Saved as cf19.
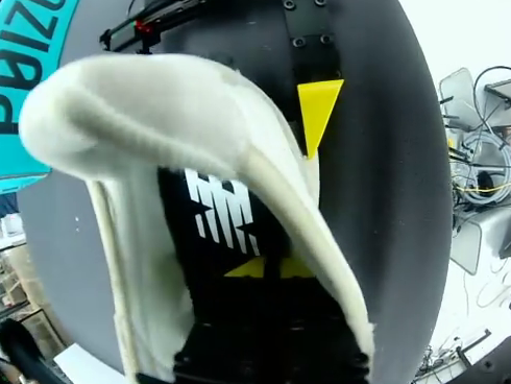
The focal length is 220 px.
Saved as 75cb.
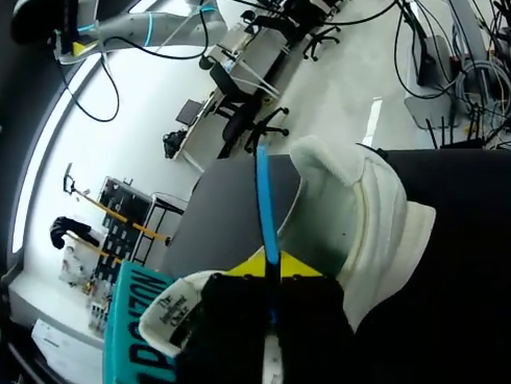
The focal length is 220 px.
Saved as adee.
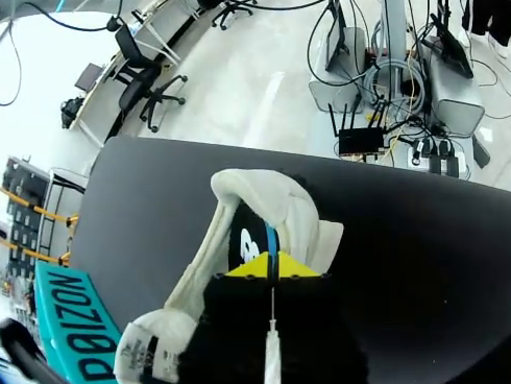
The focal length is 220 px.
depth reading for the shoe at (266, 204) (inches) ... 5
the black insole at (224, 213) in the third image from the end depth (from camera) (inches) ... 4
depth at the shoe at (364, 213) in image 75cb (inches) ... 4
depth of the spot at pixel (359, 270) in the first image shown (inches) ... 5
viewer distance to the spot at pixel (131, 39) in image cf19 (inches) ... 4
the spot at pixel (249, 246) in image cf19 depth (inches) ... 4
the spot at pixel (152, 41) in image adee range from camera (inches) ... 91
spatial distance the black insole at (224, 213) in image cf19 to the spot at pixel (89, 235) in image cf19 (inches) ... 7
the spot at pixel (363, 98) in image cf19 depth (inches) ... 5
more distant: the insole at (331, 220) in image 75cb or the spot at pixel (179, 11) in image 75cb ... spot at pixel (179, 11) in image 75cb
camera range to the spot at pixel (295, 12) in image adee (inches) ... 65
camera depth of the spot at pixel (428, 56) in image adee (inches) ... 23
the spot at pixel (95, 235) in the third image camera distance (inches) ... 18
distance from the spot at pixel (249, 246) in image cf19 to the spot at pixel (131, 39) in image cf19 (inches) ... 5
